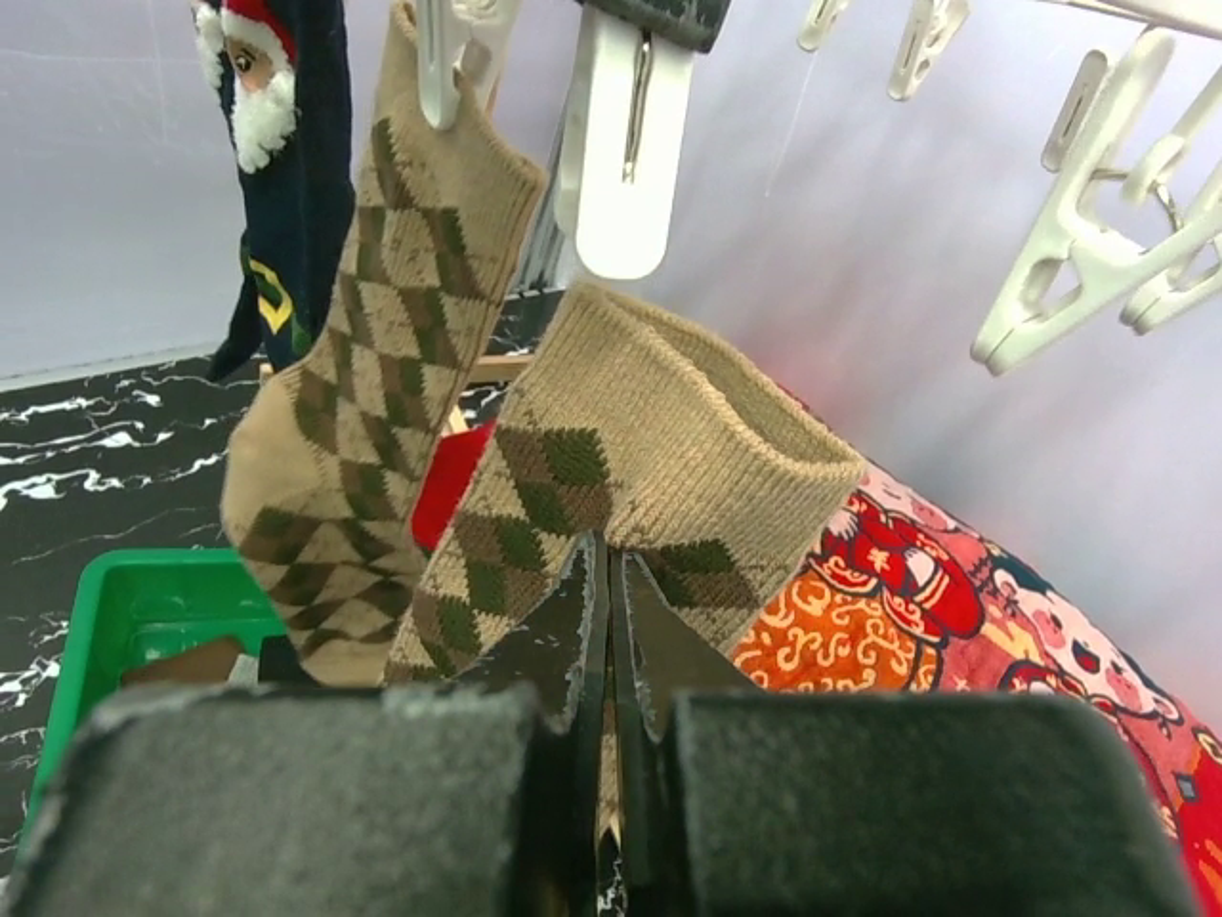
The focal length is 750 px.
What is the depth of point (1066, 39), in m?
0.48
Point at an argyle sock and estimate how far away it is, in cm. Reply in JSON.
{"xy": [333, 447], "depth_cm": 23.1}
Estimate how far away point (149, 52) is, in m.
0.50
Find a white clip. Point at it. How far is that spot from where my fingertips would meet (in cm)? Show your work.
Where the fingertips would meet: pixel (609, 564), depth: about 14.9 cm
White clip: pixel (464, 33), depth: about 14.4 cm
Ahead = object depth - fingertip depth = 14.4 - 14.9 = -0.5 cm
Right of the fingertips: about -2.8 cm
Down from the fingertips: about -10.4 cm
Distance = sqrt(ahead^2 + right^2 + down^2) = sqrt((-0.5)^2 + (-2.8)^2 + (-10.4)^2) = 10.8 cm
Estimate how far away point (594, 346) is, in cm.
13.6
